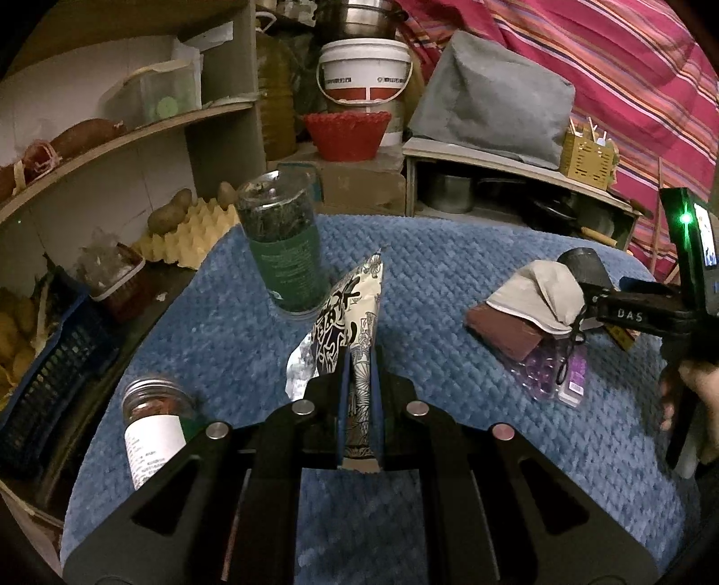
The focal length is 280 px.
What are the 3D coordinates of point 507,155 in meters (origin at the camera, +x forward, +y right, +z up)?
(0.642, 0.417, 0.369)

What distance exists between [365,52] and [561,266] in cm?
78.3

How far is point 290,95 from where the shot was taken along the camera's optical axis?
0.689m

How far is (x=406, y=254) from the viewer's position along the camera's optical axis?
312 millimetres

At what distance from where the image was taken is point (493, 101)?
564 millimetres

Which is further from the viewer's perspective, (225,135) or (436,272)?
(225,135)

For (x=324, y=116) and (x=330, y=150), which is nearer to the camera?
(x=324, y=116)

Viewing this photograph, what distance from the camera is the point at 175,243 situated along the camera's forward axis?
1.666 ft

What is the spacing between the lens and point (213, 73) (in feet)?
1.511

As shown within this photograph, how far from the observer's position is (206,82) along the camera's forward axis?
476 mm

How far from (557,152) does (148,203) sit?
110.6cm

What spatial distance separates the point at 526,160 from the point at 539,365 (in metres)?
0.669

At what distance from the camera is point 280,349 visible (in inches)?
8.71

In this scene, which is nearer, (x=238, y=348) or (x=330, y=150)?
(x=238, y=348)

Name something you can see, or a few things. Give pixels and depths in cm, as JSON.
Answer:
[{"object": "black-and-white patterned foil wrapper", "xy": [348, 306], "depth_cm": 12.7}, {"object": "blue cloth", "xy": [457, 382], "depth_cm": 19.3}, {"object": "small white-labelled jar", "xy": [153, 422], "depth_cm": 11.2}, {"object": "tall green-labelled jar", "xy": [283, 242], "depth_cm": 18.4}, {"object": "maroon box", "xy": [503, 333], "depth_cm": 19.9}]

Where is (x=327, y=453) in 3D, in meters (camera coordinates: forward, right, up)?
(0.057, -0.008, -0.040)

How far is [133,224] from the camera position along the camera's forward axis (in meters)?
0.500

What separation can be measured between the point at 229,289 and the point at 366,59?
0.761m
